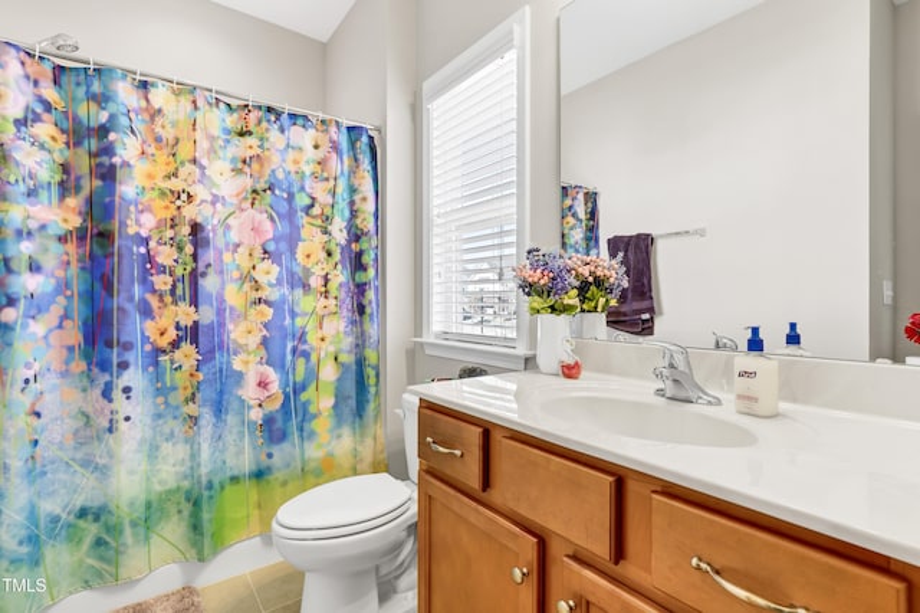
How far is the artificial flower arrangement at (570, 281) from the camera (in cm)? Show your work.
Edges: (515, 280), (628, 284)
Actual size ~ 34.7 cm
Size in pixels = sqrt((628 - 515)**2 + (284 - 280)**2) = 113 px
Focal length ~ 420 px
Depth = focal length * actual size / size in pixels = 420 * 34.7 / 113 = 129.0 cm
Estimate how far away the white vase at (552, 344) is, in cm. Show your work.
Edges: (554, 314), (554, 375)
Actual size ~ 18.8 cm
Size in pixels = 375 - 314 = 61 px
Depth = focal length * actual size / size in pixels = 420 * 18.8 / 61 = 129.4 cm
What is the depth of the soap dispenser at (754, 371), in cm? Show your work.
Edges: (757, 325), (756, 416)
Actual size ~ 18.1 cm
Size in pixels = sqrt((757 - 756)**2 + (416 - 325)**2) = 91 px
Depth = focal length * actual size / size in pixels = 420 * 18.1 / 91 = 83.5 cm
